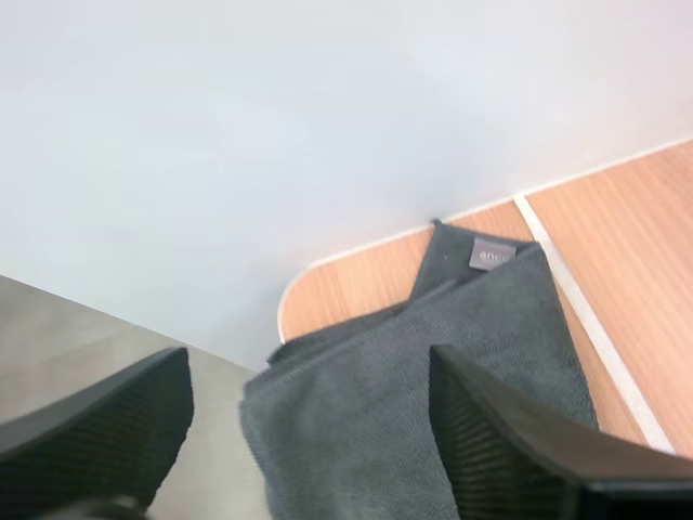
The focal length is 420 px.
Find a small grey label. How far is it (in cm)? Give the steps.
Pixel: (494, 256)
Edge pixels: (471, 251), (508, 260)
Apparent size = sqrt((508 - 471)^2 + (260 - 251)^2) = 38 px
Real size ≈ 3.2 cm
Distance = focal length * real size / apparent size = 420 * 3.2 / 38 = 35.4 cm
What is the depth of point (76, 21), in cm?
13.7
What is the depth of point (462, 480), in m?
0.086
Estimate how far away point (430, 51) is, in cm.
18.8
